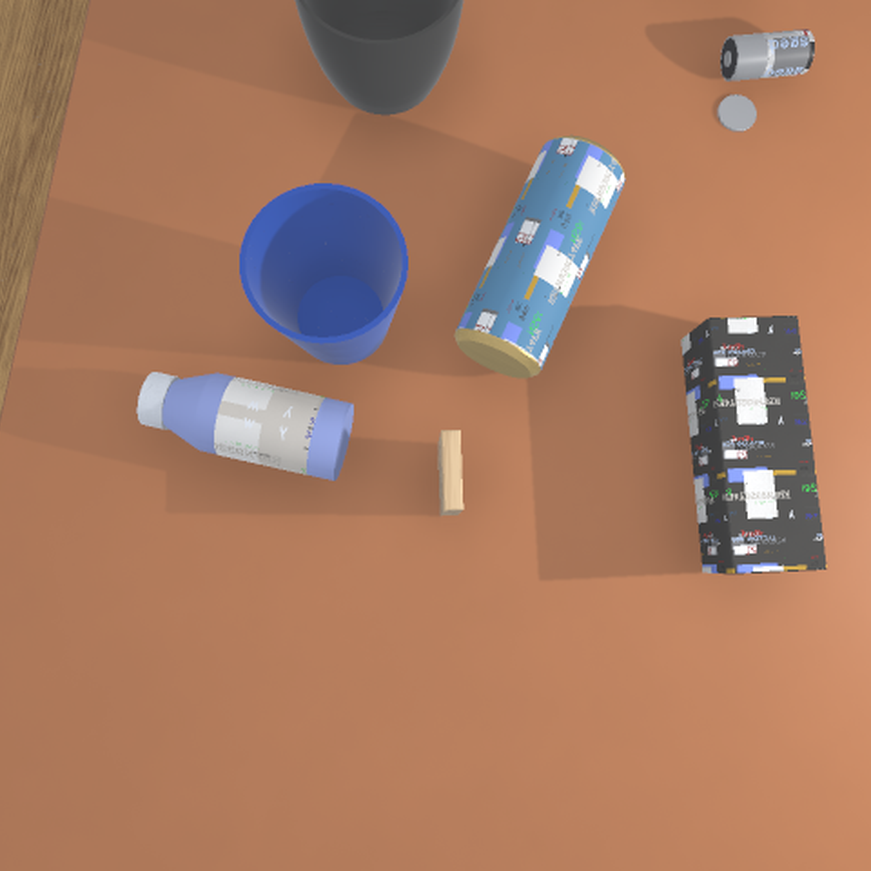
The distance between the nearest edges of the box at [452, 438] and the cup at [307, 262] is 5.9 cm.
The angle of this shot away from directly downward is 9 degrees.
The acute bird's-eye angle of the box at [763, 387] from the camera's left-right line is 88 degrees.
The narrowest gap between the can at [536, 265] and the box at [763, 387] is 7.2 cm.
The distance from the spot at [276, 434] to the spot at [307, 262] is 10.2 cm.
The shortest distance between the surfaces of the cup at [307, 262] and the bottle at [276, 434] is 2.1 cm.
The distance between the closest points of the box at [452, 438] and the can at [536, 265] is 4.9 cm.
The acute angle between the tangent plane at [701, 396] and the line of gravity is 0 degrees.
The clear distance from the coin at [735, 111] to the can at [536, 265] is 9.3 cm.
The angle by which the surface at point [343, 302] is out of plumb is 90 degrees.
